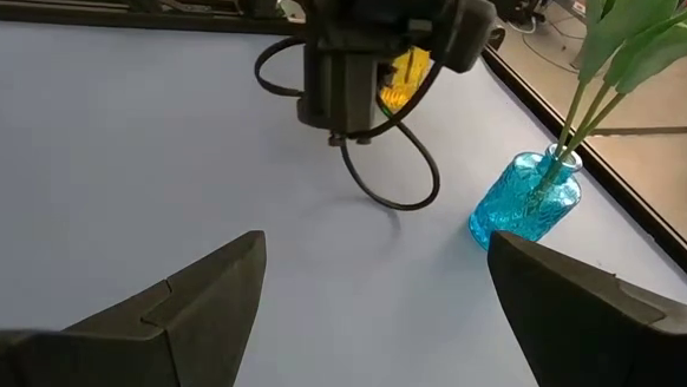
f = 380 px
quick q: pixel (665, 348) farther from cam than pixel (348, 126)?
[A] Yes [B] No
[B] No
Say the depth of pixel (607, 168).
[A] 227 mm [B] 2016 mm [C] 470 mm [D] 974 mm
[C] 470 mm
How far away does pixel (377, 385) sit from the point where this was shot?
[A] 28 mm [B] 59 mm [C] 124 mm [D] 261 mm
[D] 261 mm
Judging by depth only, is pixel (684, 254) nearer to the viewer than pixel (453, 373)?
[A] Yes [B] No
[B] No
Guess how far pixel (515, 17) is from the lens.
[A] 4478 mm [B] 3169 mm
[B] 3169 mm
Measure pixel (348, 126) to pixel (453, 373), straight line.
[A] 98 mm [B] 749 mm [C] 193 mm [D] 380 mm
[C] 193 mm
